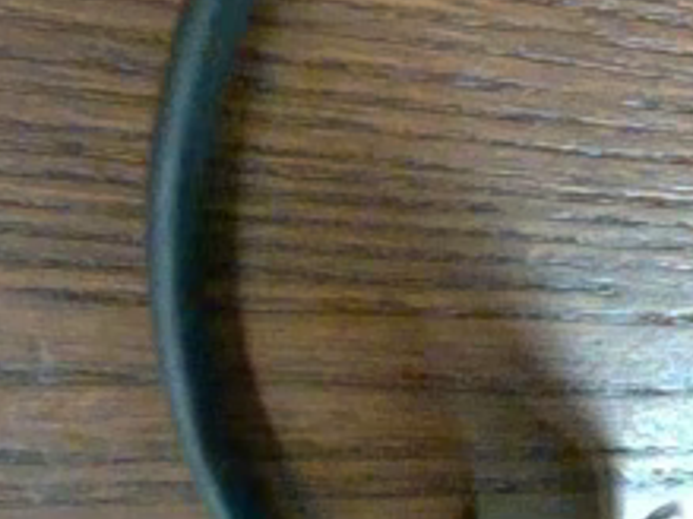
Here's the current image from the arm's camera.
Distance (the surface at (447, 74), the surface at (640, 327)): 29 millimeters
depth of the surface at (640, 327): 91 millimeters
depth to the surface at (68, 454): 90 millimeters
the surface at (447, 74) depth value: 81 millimeters
